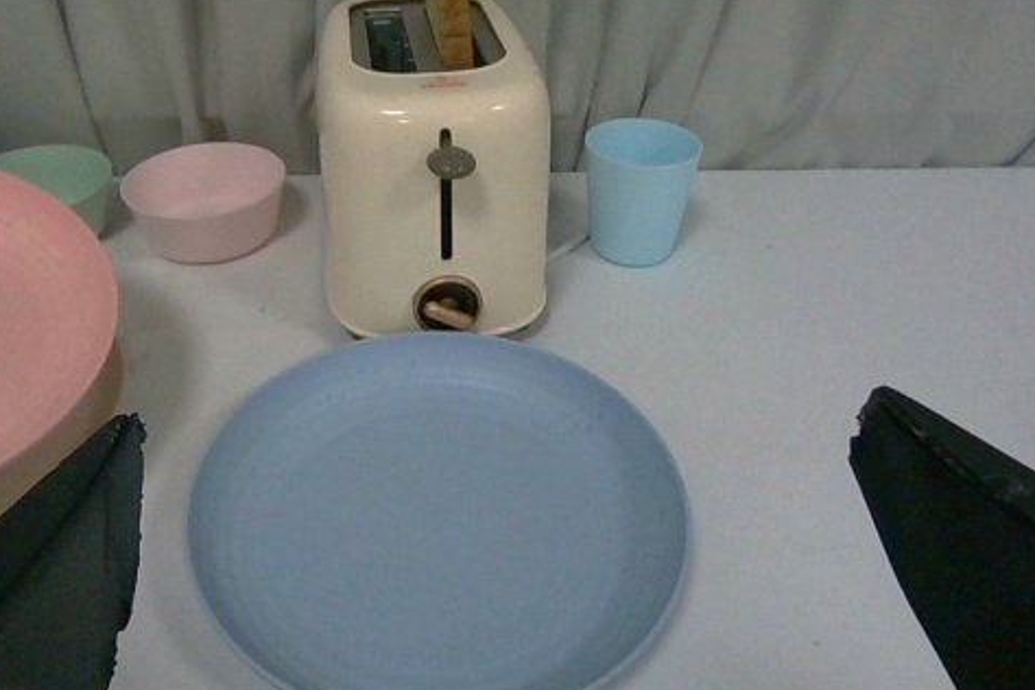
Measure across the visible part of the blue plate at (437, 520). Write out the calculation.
Actual span ≈ 21.9 cm
Edges: (188, 531), (686, 531)
Apparent span = 686 - 188 = 498 px
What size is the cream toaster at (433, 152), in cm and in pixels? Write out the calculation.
Actual span ≈ 18.2 cm
Edges: (433, 36), (433, 328)
Apparent span = 328 - 36 = 292 px
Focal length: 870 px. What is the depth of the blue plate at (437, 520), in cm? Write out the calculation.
Depth = focal length * actual span / apparent span = 870 * 21.9 / 498 = 38.3 cm
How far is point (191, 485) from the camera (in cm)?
40.2
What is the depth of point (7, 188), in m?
0.488
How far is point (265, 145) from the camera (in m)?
0.705
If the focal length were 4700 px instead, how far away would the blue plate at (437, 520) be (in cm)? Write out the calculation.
Depth = focal length * actual span / apparent span = 4700 * 21.9 / 498 = 206.7 cm
